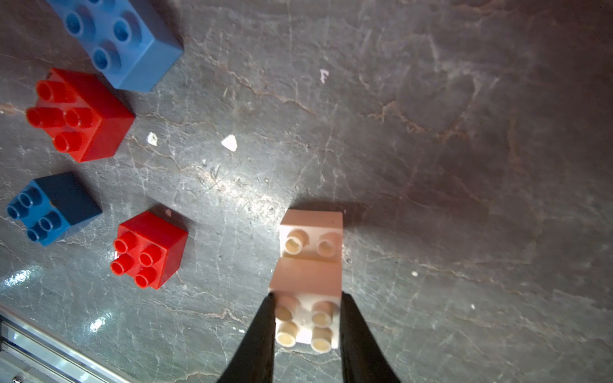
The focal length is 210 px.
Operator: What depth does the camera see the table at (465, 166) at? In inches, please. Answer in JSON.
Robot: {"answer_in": 4.1}
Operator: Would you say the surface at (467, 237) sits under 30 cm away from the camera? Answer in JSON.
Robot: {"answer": true}
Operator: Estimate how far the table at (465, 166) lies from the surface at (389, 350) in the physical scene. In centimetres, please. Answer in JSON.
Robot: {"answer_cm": 11.9}
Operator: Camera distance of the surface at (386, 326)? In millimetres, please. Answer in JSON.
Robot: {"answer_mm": 138}
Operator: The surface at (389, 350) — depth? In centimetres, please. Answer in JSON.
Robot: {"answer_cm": 14.3}
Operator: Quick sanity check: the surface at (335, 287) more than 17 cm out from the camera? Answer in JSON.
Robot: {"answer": false}
